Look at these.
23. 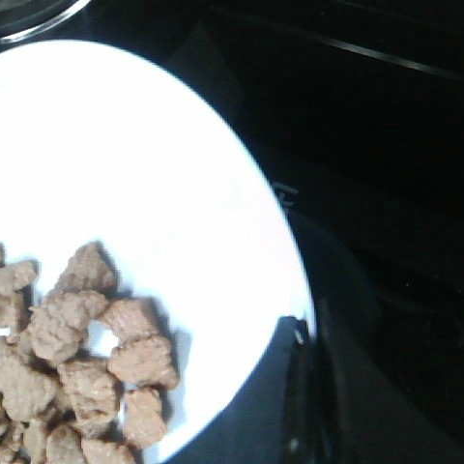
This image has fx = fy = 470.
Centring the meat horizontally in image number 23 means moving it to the right.
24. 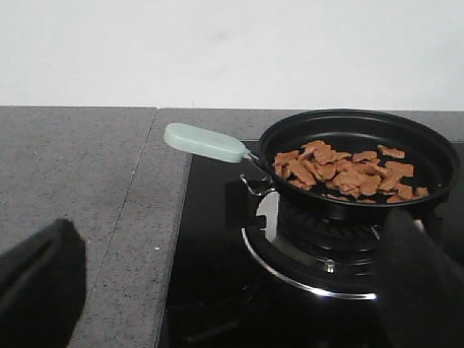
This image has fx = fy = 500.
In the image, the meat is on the right.
